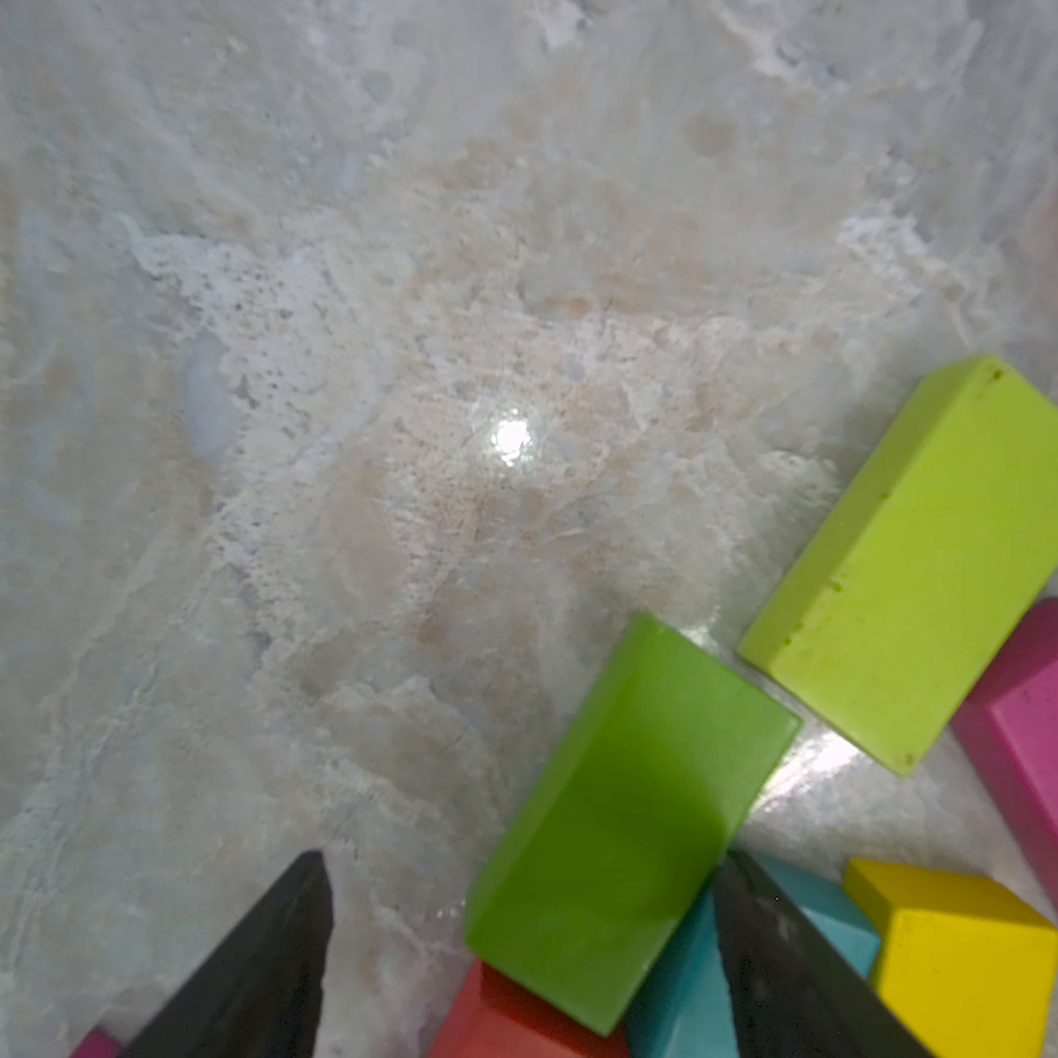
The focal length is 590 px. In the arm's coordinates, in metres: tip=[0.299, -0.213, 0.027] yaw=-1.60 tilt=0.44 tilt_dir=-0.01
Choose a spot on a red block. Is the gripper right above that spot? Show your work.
Red block: at (509, 1016)
Going straight down, the gripper lands at: (526, 860)
Offset right in the image ≈ -0.003 m
Offset up in the image ≈ -0.026 m
Image right, in the arm's axes = (cos(yaw), sin(yaw)) = (cos(-1.60), sin(-1.60)) = (-0.029, -1.000)
Image up, in the arm's axes = (-sin(yaw), cos(yaw)) = (1.000, -0.029)
Move = offset right × image right + offset up × image up = -0.003 × (-0.029, -1.000) + (-0.026) × (1.000, -0.029) = (-0.026, 0.004) m
Target = tip + move = (0.299, -0.213) + (-0.026, 0.004) = (0.273, -0.209) m
Distance to move = √((-0.026)² + 0.004²) = 0.026 m
Lined up (within 0.02 m)? 0.026 ≥ 0.02, so no
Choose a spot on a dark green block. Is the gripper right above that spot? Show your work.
Dark green block: at (626, 825)
Going straight down, the gripper lands at: (526, 860)
Offset right in the image ≈ 0.017 m
Offset up in the image ≈ 0.005 m
Image right, in the arm's axes = (cos(yaw), sin(yaw)) = (cos(-1.60), sin(-1.60)) = (-0.029, -1.000)
Image up, in the arm's axes = (-sin(yaw), cos(yaw)) = (1.000, -0.029)
Move = offset right × image right + offset up × image up = 0.017 × (-0.029, -1.000) + 0.005 × (1.000, -0.029) = (0.005, -0.017) m
Target = tip + move = (0.299, -0.213) + (0.005, -0.017) = (0.304, -0.230) m
Distance to move = √(0.005² + (-0.017)²) = 0.018 m
Lined up (within 0.02 m)? 0.018 < 0.02, so yes
